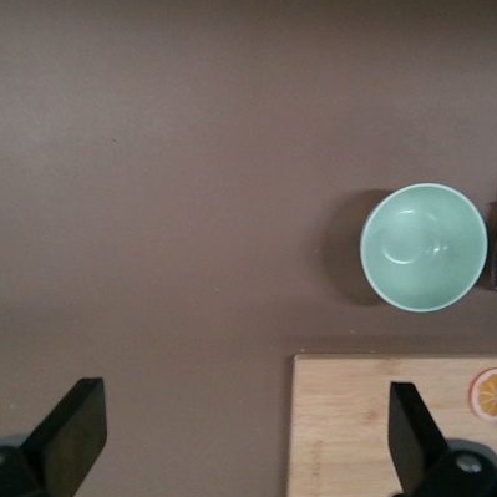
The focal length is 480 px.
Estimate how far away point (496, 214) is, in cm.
50.4
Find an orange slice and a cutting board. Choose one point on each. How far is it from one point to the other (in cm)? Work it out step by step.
Orange slice: at (495, 395), depth ≈ 50.3 cm
Cutting board: at (343, 473), depth ≈ 50.1 cm
Offset across the image ≈ 17.9 cm
Depth offset = 50.3 - 50.1 = 0.2 cm
Distance = √(offset across the image² + depth offset²) = √(17.9² + 0.2²) = 17.9 cm
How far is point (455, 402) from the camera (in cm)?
50.4
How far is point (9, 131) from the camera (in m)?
0.450
